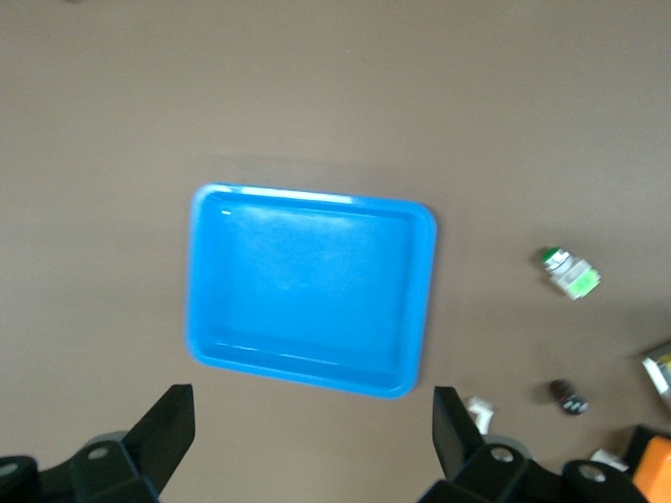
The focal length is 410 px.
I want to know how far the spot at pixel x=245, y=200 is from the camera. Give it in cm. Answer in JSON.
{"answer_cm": 57.0}
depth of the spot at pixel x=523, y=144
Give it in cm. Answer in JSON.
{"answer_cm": 50.3}
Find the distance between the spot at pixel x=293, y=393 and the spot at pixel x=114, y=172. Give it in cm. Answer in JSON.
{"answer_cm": 42.7}
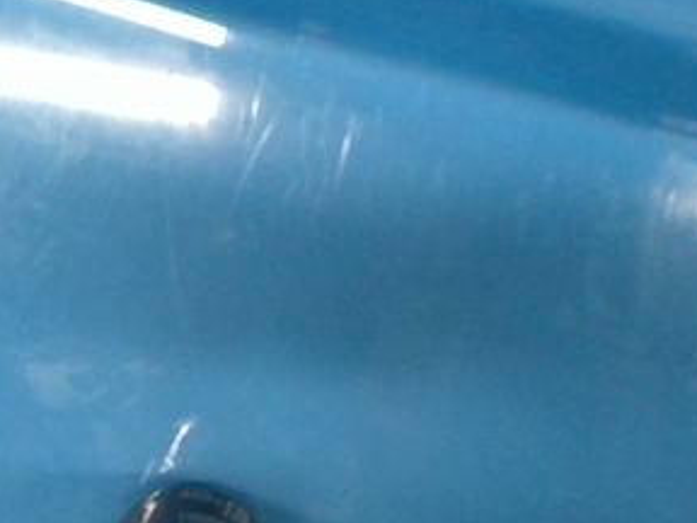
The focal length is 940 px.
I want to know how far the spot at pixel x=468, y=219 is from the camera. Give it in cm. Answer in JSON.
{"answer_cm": 17.2}
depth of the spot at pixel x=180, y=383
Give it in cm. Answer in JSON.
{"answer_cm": 17.1}
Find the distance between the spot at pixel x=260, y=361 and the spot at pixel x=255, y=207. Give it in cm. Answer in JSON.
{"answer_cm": 2.8}
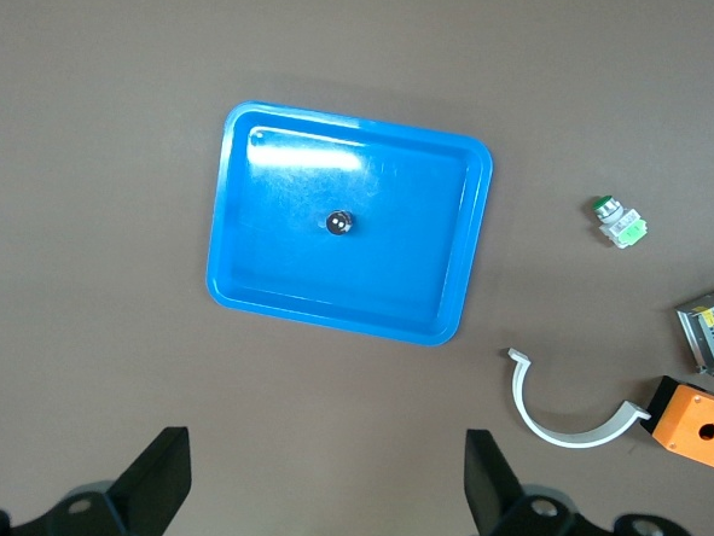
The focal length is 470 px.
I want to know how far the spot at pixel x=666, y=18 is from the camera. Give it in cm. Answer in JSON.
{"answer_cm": 55.2}
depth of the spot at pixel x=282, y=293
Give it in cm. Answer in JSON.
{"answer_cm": 63.4}
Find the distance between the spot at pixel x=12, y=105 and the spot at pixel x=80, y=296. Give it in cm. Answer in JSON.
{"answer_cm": 26.8}
